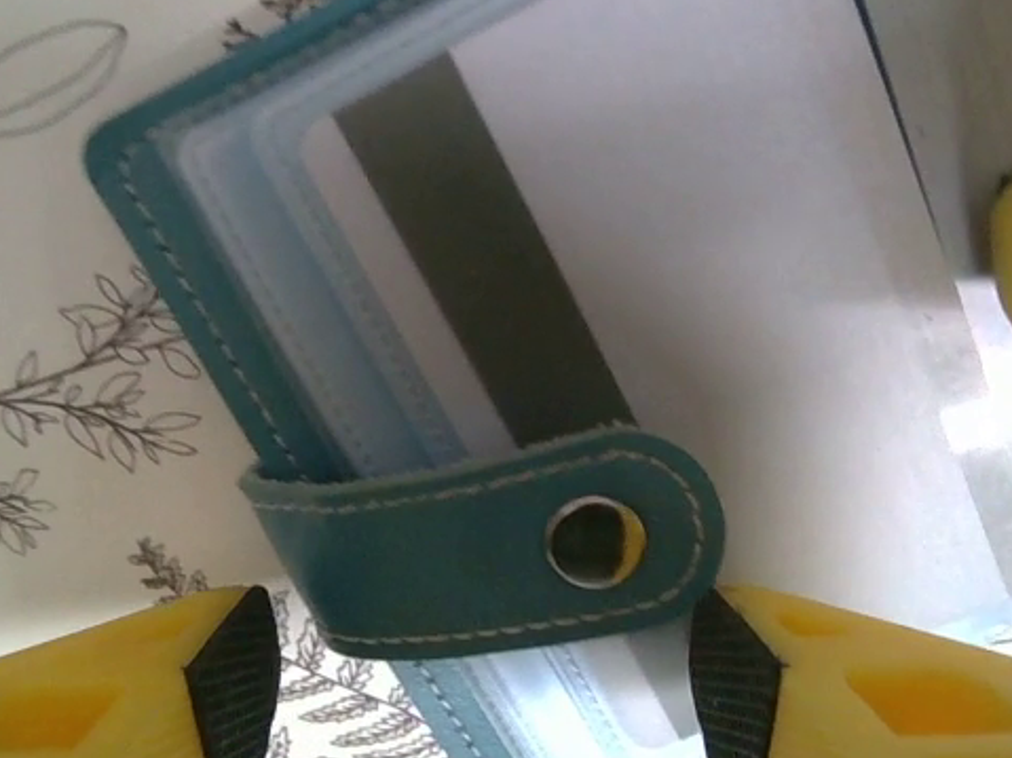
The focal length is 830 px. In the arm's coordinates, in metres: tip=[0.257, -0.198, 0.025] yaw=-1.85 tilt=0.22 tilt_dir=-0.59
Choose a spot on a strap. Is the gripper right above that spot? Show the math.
Strap: at (421, 554)
Going straight down, the gripper lands at: (485, 623)
Gap right in the picture ≈ -0.008 m
Gap up in the picture ≈ 0.012 m
Picture right, in the arm's axes = (cos(yaw), sin(yaw)) = (cos(-1.85), sin(-1.85)) = (-0.276, -0.961)
Picture up, in the arm's axes = (-sin(yaw), cos(yaw)) = (0.961, -0.276)
Move = gap right · picture right + gap up · picture up = -0.008 · (-0.276, -0.961) + 0.012 · (0.961, -0.276) = (0.014, 0.004) m
New position = tip + move = (0.257, -0.198) + (0.014, 0.004) = (0.271, -0.194) m
Distance to move = √(0.014² + 0.004²) = 0.015 m
Lined up (within 0.02 m)? 0.015 < 0.02, so yes
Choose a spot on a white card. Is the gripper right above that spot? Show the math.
White card: at (717, 216)
Going straight down, the gripper lands at: (485, 623)
Gap right in the picture ≈ 0.025 m
Gap up in the picture ≈ 0.046 m
Picture right, in the arm's axes = (cos(yaw), sin(yaw)) = (cos(-1.85), sin(-1.85)) = (-0.276, -0.961)
Picture up, in the arm's axes = (-sin(yaw), cos(yaw)) = (0.961, -0.276)
Move = gap right · picture right + gap up · picture up = 0.025 · (-0.276, -0.961) + 0.046 · (0.961, -0.276) = (0.037, -0.037) m
New position = tip + move = (0.257, -0.198) + (0.037, -0.037) = (0.294, -0.235) m
Distance to move = √(0.037² + (-0.037)²) = 0.052 m
Lined up (within 0.02 m)? 0.052 ≥ 0.02, so no
